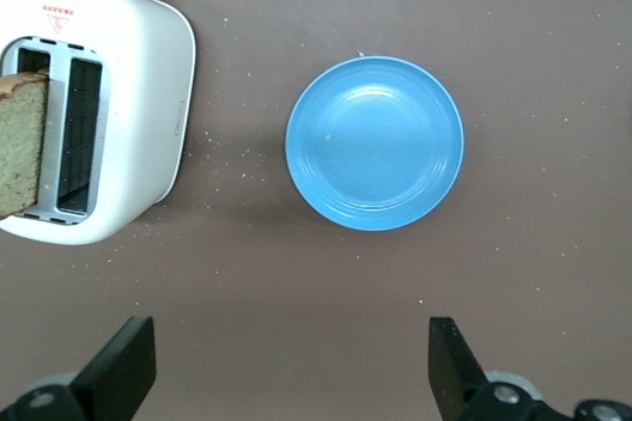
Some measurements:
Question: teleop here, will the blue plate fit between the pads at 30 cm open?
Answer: Yes.

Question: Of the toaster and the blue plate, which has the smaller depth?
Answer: toaster

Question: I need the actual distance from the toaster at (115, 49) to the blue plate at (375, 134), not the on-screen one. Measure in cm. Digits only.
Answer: 28.6

